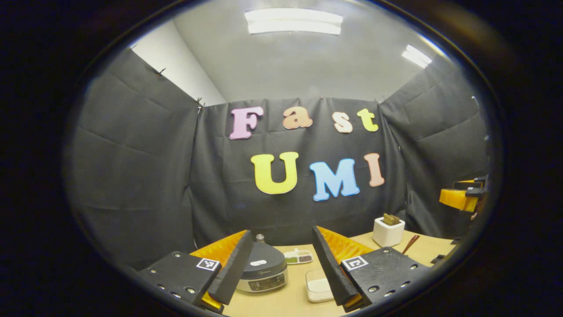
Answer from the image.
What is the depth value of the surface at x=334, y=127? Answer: 118.9 cm.
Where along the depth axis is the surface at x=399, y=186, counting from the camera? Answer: 93.3 cm.
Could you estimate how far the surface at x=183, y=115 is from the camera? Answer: 96.2 cm.
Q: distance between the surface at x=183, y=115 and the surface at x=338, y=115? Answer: 146.2 cm.
